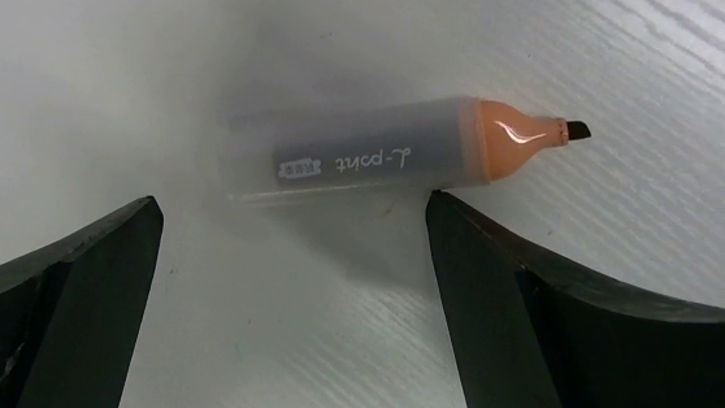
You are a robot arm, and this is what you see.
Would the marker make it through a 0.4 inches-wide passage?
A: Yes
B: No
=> B
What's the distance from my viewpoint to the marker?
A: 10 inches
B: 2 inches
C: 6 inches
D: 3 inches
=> C
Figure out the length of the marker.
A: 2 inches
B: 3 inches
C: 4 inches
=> C
